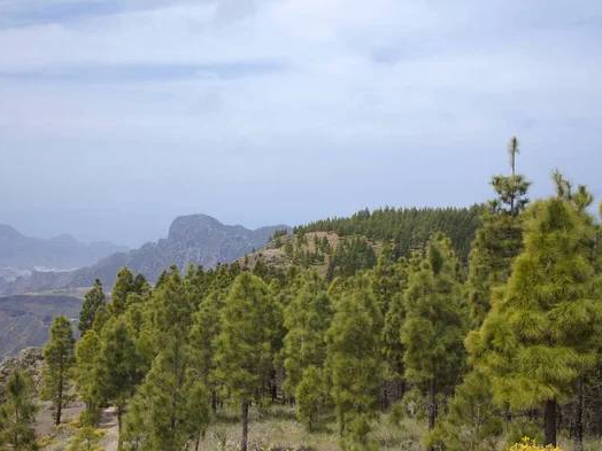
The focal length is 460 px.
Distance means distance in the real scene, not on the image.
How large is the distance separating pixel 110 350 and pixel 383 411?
21.6m

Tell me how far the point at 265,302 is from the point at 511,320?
81.4ft

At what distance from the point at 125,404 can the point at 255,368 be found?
16244 mm

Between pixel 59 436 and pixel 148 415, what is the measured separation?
26.6 metres

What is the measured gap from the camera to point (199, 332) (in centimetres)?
3736

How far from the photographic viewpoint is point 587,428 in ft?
93.7

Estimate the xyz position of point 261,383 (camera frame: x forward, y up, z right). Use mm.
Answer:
(41359, -14143, -3519)

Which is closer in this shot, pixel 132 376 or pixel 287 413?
pixel 132 376

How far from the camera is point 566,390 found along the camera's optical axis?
44.1 feet

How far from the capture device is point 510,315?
14.0 meters

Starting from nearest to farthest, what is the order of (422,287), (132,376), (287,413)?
(422,287) < (132,376) < (287,413)

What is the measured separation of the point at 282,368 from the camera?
44688 mm

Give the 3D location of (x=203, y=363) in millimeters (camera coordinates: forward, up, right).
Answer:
(37004, -10967, -7701)

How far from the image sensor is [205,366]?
122 ft

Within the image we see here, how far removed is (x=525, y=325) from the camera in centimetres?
1339

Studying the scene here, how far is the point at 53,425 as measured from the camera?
48308mm

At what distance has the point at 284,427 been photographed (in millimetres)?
33291

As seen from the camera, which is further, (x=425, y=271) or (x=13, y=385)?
(x=13, y=385)

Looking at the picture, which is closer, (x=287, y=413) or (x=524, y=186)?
(x=524, y=186)

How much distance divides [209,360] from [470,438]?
75.7 feet

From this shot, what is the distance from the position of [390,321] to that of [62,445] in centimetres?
2801

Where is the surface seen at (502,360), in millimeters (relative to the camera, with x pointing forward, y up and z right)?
(13782, -4089, 6077)

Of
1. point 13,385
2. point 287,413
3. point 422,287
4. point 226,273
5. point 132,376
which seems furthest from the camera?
point 226,273
